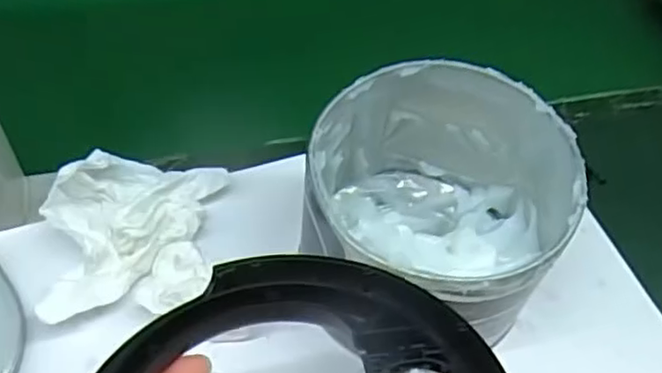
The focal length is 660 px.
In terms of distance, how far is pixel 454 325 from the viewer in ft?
0.699

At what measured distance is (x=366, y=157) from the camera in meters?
0.387

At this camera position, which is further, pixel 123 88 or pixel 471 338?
pixel 123 88

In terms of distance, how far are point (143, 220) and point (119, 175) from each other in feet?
0.147

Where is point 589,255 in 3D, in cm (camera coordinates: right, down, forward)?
(15.3, 4.1, 39.3)

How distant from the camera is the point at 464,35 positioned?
0.890 m

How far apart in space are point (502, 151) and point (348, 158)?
3.39 inches

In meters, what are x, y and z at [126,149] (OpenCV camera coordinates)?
(-0.277, -0.051, 0.897)

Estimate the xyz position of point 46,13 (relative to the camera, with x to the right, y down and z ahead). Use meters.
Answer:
(-0.346, -0.210, 0.806)

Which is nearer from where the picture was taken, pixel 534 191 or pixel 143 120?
pixel 534 191

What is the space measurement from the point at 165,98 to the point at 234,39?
128 mm

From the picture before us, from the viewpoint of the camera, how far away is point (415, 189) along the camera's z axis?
0.413 m

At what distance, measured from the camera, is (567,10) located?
2.638 ft

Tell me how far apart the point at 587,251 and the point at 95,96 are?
2.207 feet

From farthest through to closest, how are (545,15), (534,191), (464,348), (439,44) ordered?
(439,44) → (545,15) → (534,191) → (464,348)

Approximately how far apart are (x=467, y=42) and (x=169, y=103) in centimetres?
41.6

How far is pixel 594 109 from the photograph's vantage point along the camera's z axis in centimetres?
46.6

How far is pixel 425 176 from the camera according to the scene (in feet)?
1.347

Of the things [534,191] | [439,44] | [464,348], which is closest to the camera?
[464,348]

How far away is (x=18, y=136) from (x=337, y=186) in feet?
1.805

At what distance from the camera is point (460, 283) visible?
10.64 inches

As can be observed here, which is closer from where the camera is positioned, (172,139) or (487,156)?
(487,156)

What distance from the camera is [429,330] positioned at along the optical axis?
0.689 feet
